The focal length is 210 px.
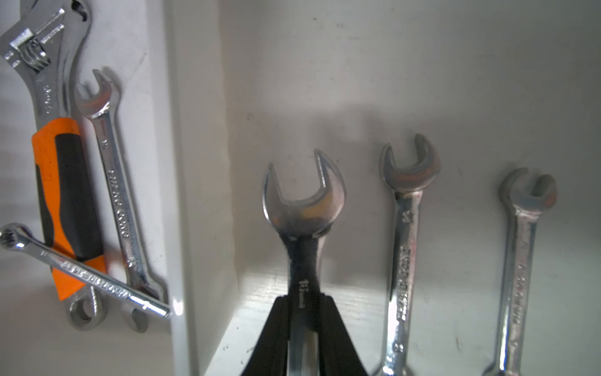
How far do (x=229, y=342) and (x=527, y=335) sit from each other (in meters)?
0.17

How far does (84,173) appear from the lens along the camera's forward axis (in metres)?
0.13

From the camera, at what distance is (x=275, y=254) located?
0.13 metres

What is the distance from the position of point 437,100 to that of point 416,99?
0.01 m

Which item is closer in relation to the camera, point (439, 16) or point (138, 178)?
point (439, 16)

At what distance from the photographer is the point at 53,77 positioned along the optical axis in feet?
0.40

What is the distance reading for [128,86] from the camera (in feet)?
0.42

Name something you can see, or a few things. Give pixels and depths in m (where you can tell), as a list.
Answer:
- slim spanner (113, 182): 0.128 m
- small ring spanner (81, 277)
- orange-handled adjustable wrench (62, 169): 0.120 m

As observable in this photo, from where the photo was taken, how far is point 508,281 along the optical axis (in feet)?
0.37

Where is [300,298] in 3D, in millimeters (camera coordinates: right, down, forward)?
(0, 40, 81)

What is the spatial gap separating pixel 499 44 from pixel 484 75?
1.5cm

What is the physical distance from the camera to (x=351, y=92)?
0.11 meters

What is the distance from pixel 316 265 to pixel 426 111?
0.308ft

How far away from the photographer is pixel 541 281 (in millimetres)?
111

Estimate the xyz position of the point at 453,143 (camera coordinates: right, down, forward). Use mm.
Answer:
(81, -22, 111)

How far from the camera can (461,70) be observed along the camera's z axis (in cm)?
10.9
